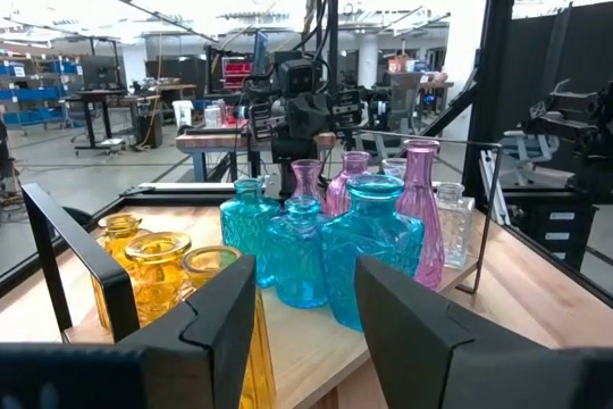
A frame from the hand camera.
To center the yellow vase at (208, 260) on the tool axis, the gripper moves 2.0 inches left and 2.0 inches down.
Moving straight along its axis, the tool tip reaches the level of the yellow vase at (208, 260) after 3.9 inches.
